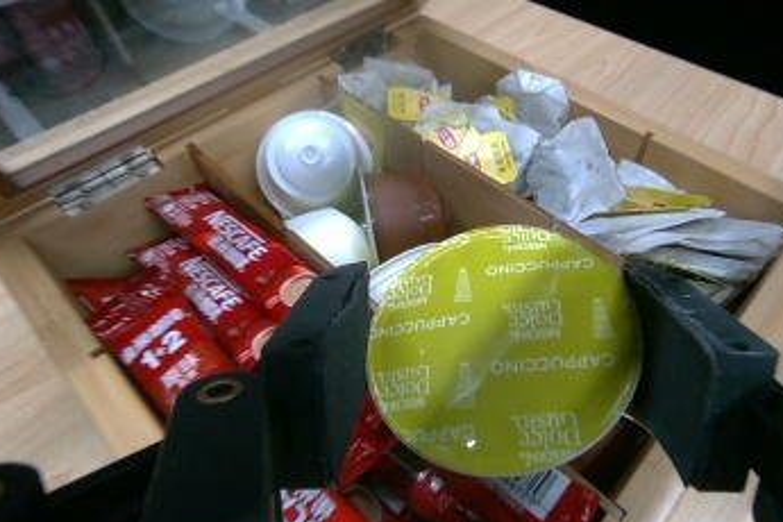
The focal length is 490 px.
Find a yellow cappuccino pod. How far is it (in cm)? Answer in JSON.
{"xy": [507, 339], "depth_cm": 7.9}
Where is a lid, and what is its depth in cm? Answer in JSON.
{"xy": [55, 125], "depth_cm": 17.6}
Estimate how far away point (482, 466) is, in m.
0.071
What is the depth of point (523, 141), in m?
0.227
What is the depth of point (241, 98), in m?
0.214
